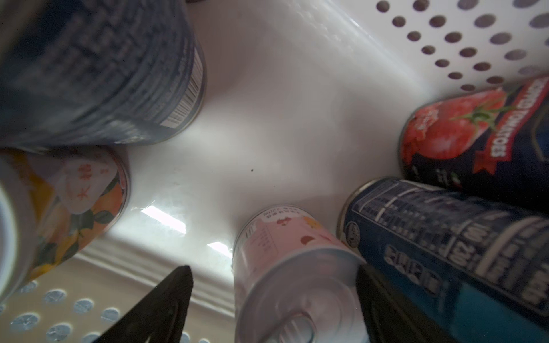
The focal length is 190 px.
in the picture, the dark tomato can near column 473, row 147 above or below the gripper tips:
above
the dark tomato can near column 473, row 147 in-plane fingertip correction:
11.3 cm right, 4.9 cm up
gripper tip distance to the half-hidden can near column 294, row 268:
1.7 cm
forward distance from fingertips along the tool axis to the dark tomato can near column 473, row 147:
4.0 cm
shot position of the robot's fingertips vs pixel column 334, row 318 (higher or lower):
higher
